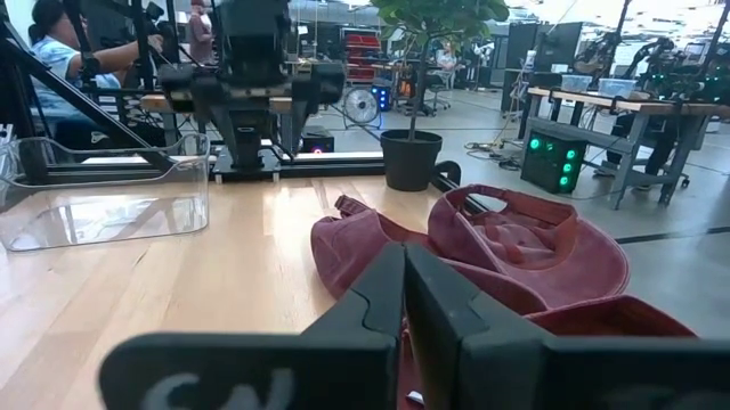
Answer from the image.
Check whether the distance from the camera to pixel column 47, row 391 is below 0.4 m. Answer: Yes
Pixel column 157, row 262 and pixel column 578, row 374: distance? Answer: Approx. 0.499 m
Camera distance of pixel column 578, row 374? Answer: Approx. 0.035 m
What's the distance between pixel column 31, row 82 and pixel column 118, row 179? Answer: Approx. 0.203 m
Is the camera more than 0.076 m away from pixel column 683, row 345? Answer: No
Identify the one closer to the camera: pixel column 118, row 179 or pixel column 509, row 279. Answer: Pixel column 509, row 279
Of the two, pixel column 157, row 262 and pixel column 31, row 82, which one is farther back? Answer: Pixel column 31, row 82
